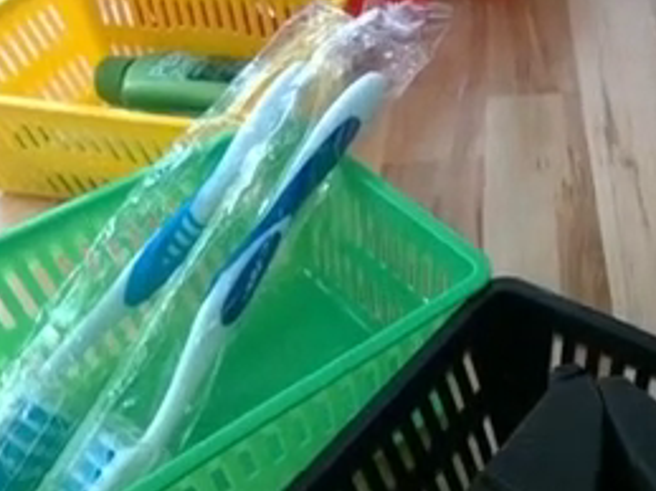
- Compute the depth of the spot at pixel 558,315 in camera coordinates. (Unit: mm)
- around 202 mm
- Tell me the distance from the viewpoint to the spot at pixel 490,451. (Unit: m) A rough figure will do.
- around 0.22 m
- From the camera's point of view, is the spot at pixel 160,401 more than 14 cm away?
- yes
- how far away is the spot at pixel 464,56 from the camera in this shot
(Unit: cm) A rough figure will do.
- around 43 cm
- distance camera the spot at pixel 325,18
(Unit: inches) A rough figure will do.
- around 11 in
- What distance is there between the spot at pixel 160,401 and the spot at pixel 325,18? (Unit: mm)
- around 132 mm
